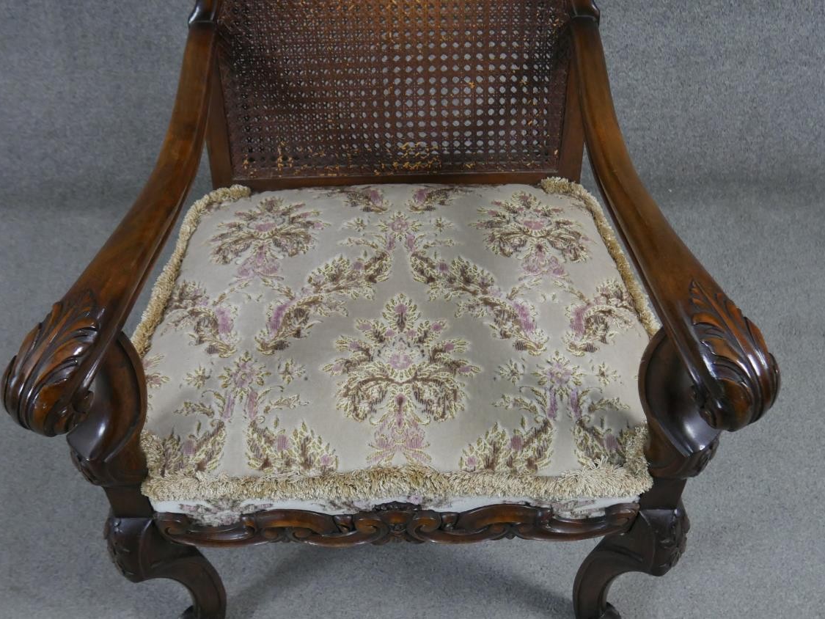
A ruler laid along the cream fringe tassel at (400, 480) would read about 53.0 cm.
A ruler laid along the upholstered seat cushion would read about 55.6 cm.
The span of the scrollwork carving at (394, 526) along its longest direction is 51.9 cm.
The estimated depth of the upholstered seat cushion from the camera is 127.1 cm.
The camera sees the chair arm support at (116, 264) at a depth of 113.3 cm.
